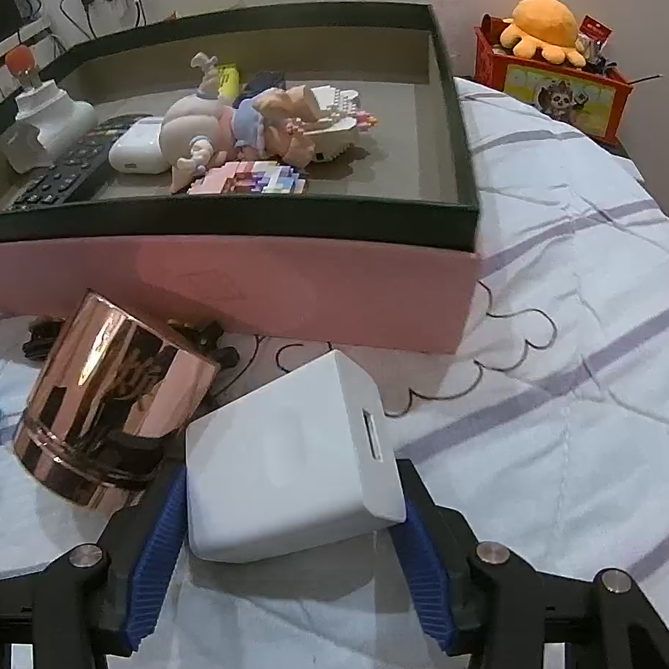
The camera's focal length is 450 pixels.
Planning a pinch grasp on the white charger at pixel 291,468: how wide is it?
2 inches
